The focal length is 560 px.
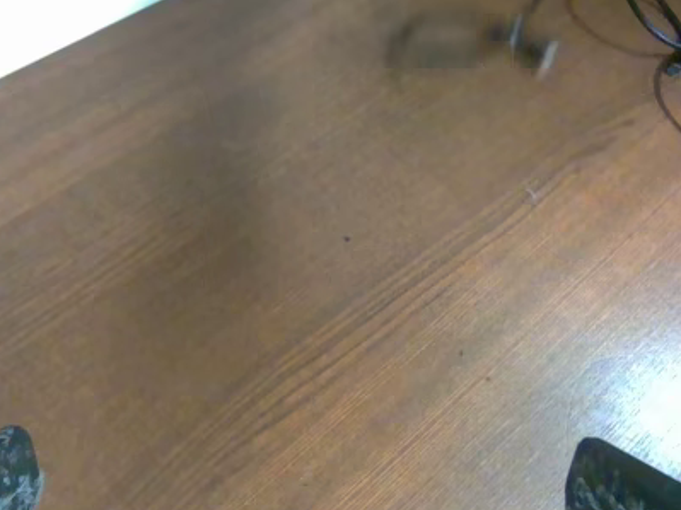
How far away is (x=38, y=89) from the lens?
0.509 m

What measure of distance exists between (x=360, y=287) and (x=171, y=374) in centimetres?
16.1

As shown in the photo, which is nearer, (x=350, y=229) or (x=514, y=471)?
(x=514, y=471)

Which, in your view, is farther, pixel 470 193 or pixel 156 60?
pixel 156 60

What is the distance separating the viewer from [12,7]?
18.72 inches

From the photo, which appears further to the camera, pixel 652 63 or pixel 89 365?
pixel 652 63

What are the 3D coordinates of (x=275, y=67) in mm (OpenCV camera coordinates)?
(-65, -187, 554)

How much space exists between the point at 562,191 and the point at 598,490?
0.468m

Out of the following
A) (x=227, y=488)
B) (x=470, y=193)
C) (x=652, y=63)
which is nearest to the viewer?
(x=227, y=488)

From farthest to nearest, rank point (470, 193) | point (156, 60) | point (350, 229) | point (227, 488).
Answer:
point (156, 60), point (470, 193), point (350, 229), point (227, 488)

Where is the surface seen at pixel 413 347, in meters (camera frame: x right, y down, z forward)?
(0.056, 0.071, 0.430)

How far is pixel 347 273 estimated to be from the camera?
453 millimetres

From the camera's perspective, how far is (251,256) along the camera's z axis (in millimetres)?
451

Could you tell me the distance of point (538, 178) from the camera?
1.715 feet

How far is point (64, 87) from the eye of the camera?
0.513m

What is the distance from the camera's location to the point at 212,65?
54.6 centimetres

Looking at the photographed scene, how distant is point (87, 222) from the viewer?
449 millimetres

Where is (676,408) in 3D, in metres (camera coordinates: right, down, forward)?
(0.257, 0.118, 0.431)

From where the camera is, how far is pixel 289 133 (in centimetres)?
51.6

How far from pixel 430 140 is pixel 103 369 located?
0.348 m

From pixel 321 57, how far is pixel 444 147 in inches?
6.26

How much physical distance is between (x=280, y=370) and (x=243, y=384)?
0.096ft

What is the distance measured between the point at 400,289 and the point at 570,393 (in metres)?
0.151
